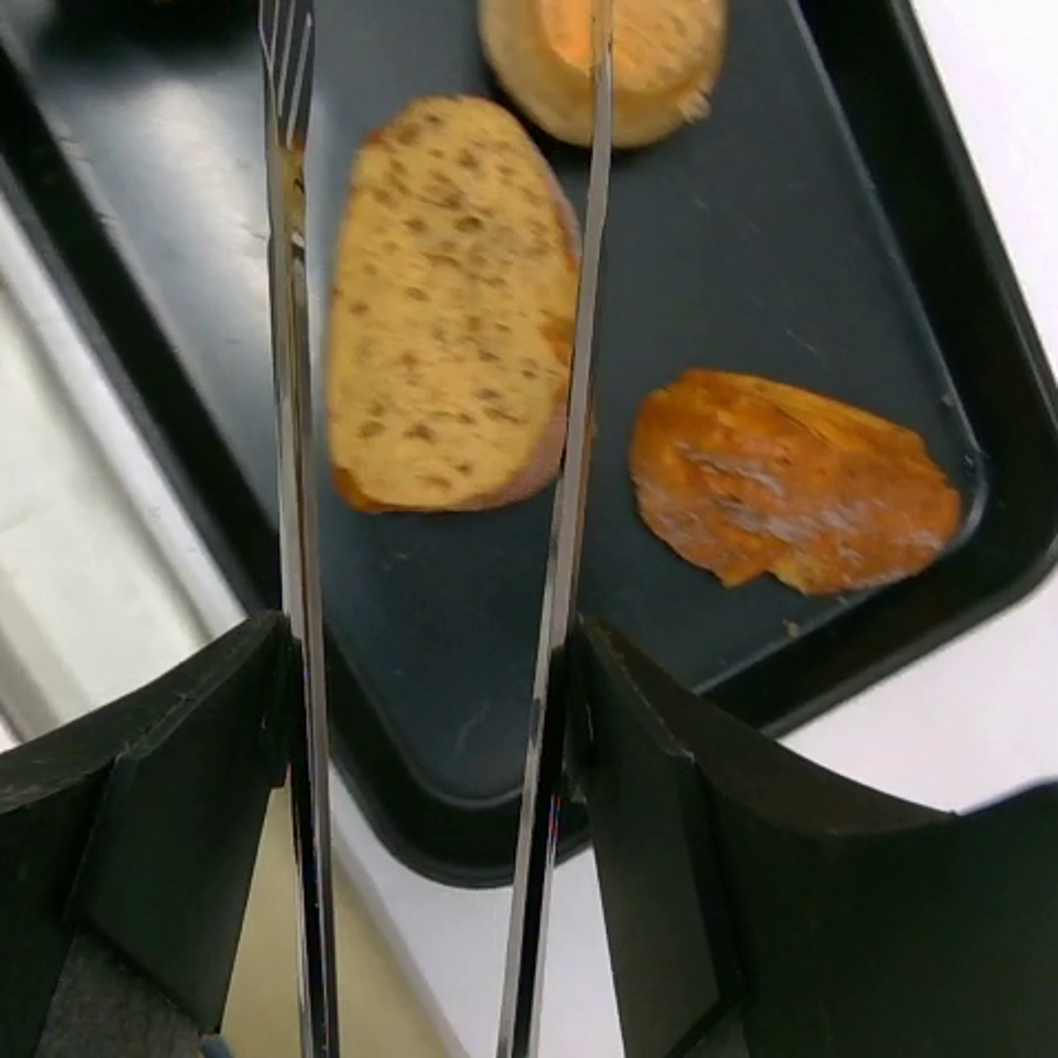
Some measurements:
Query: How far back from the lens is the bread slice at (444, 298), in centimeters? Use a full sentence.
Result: The depth of the bread slice at (444, 298) is 23.2 centimeters.
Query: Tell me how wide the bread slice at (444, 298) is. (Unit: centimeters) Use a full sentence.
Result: From the image, the width of the bread slice at (444, 298) is estimated at 6.5 centimeters.
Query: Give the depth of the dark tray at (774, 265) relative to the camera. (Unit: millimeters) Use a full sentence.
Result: The estimated depth of the dark tray at (774, 265) from the camera is 264 millimeters.
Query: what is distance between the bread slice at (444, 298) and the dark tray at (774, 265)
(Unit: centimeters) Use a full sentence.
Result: The estimated distance from the dark tray at (774, 265) to the bread slice at (444, 298) is 10.7 centimeters.
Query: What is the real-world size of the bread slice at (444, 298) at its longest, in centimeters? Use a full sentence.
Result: Physically, the bread slice at (444, 298) is about 11.0 centimeters in length.
